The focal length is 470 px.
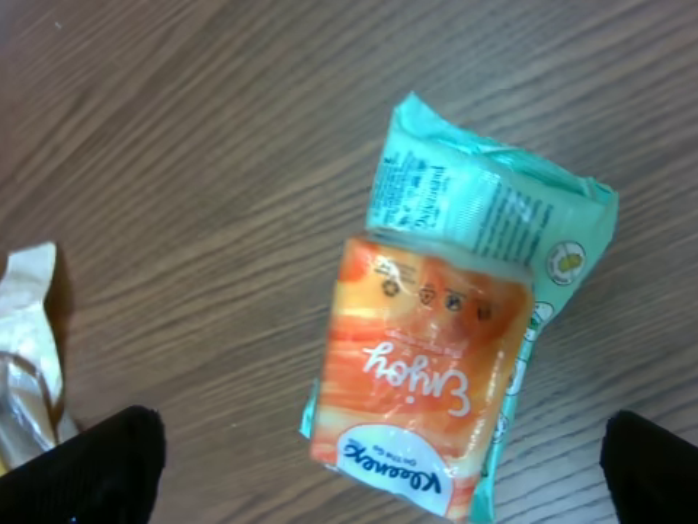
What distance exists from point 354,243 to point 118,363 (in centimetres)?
26.8

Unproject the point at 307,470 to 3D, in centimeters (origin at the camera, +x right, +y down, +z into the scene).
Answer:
(-2.5, 13.0, 29.6)

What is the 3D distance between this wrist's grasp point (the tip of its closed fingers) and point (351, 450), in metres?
0.053

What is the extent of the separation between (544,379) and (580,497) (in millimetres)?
68

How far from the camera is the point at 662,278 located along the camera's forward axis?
0.724 feet

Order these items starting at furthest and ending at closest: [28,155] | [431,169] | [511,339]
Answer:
[28,155]
[431,169]
[511,339]

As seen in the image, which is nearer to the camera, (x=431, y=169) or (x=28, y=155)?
(x=431, y=169)

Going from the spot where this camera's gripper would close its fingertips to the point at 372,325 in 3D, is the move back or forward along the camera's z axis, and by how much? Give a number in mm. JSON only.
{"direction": "forward", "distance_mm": 36}

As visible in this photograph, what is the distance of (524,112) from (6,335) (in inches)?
13.69

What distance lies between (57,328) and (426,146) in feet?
1.035

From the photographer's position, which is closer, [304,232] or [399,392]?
[399,392]

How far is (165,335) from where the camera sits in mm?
318

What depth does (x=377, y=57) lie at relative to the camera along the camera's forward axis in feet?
0.833

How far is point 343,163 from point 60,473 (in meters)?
0.217

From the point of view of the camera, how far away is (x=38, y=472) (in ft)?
0.228

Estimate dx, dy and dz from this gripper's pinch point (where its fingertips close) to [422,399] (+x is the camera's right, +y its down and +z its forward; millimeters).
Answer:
(13, 4, 36)

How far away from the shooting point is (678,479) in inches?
2.65

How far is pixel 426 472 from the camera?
133 mm

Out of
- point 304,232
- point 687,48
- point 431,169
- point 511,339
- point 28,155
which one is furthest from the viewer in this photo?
point 28,155

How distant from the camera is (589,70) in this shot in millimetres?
221

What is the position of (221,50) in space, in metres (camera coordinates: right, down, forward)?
(-0.074, -0.125, 0.283)

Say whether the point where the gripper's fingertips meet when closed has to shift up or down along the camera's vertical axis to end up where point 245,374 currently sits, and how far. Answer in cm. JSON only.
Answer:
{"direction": "down", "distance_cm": 3.6}

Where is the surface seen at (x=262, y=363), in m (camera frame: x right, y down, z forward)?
(-0.053, 0.063, 0.298)

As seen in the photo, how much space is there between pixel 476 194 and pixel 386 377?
6.0 centimetres

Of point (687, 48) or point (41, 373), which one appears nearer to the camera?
point (687, 48)

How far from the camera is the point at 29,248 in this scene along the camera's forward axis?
0.346 m

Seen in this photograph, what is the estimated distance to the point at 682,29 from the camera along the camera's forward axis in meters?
0.207
